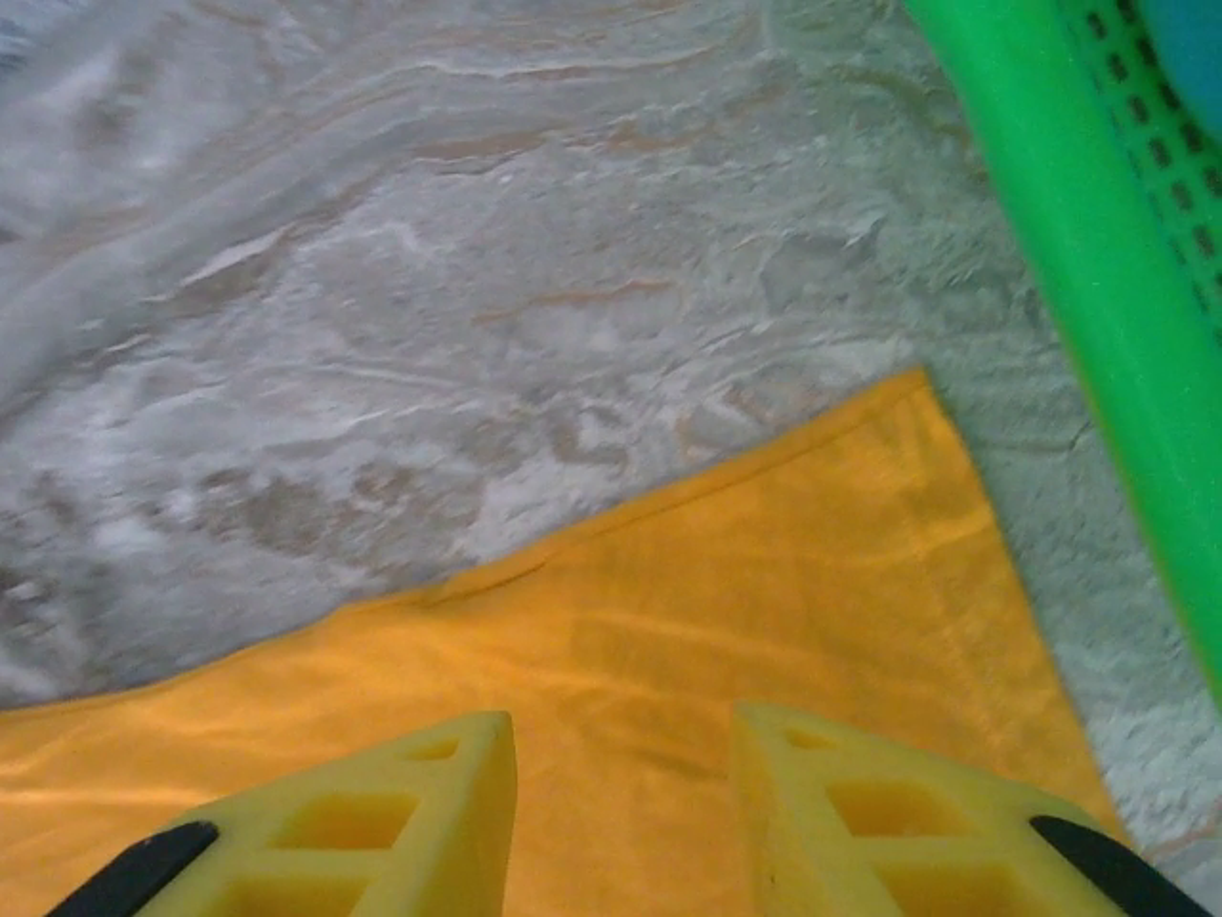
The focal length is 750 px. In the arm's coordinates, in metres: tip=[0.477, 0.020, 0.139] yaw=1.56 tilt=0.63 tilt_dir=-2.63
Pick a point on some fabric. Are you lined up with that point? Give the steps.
Fabric: at (825, 574)
Where the gripper would land, going straight down: (767, 625)
Error right in the picture ≈ 0.016 m
Error up in the picture ≈ 0.014 m
Picture right, in the arm's axes = (cos(yaw), sin(yaw)) = (cos(1.56), sin(1.56)) = (0.011, 1.000)
Picture up, in the arm's axes = (-sin(yaw), cos(yaw)) = (-1.000, 0.011)
Move = error right · picture right + error up · picture up = 0.016 · (0.011, 1.000) + 0.014 · (-1.000, 0.011) = (-0.014, 0.016) m
Target = tip + move = (0.477, 0.020) + (-0.014, 0.016) = (0.463, 0.036) m
Length of the move = √((-0.014)² + 0.016²) = 0.021 m
Lined up (within 0.02 m)? 0.021 ≥ 0.02, so no
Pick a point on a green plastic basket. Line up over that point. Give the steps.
Green plastic basket: at (1104, 170)
Where the gripper would land, going straight down: (767, 625)
Error right in the picture ≈ 0.062 m
Error up in the picture ≈ 0.073 m
Picture right, in the arm's axes = (cos(yaw), sin(yaw)) = (cos(1.56), sin(1.56)) = (0.011, 1.000)
Picture up, in the arm's axes = (-sin(yaw), cos(yaw)) = (-1.000, 0.011)
Move = error right · picture right + error up · picture up = 0.062 · (0.011, 1.000) + 0.073 · (-1.000, 0.011) = (-0.072, 0.063) m
Target = tip + move = (0.477, 0.020) + (-0.072, 0.063) = (0.405, 0.083) m
Length of the move = √((-0.072)² + 0.063²) = 0.096 m
Lined up to begin with (within 0.02 m)? 0.096 ≥ 0.02, so no
